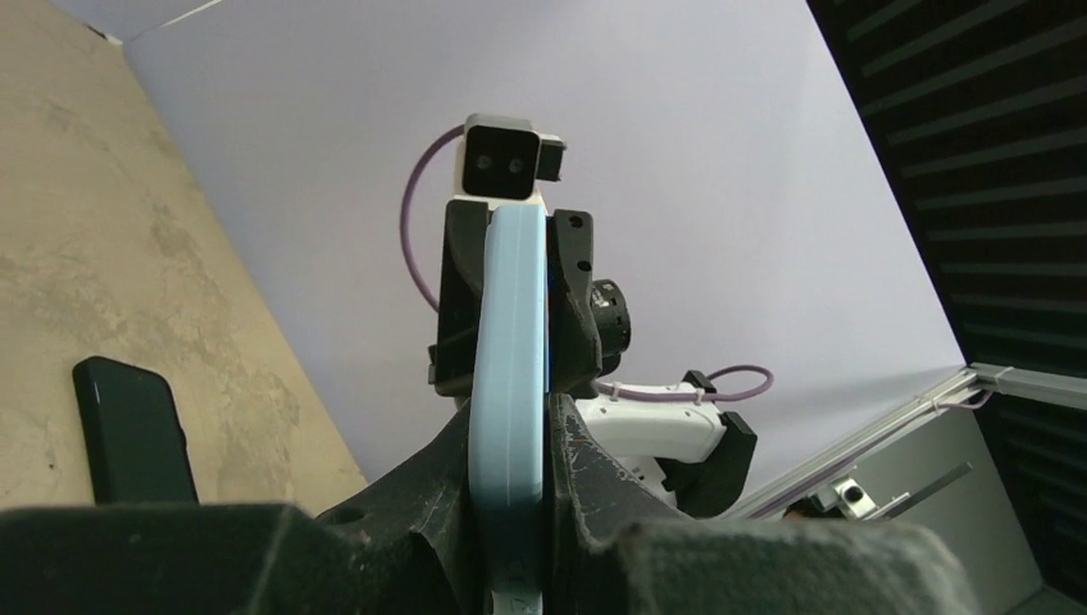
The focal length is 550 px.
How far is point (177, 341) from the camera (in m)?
0.51
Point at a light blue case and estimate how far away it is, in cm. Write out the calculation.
Position in the image: (510, 351)
Endpoints: (470, 408), (542, 409)
Apparent span = √((542 - 470)² + (409 - 408)²) = 72 px
Physical span ≈ 1.2 cm
Depth = focal length · physical span / apparent span = 550 · 1.2 / 72 = 9.2 cm
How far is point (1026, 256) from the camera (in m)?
2.10
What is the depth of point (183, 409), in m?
0.47
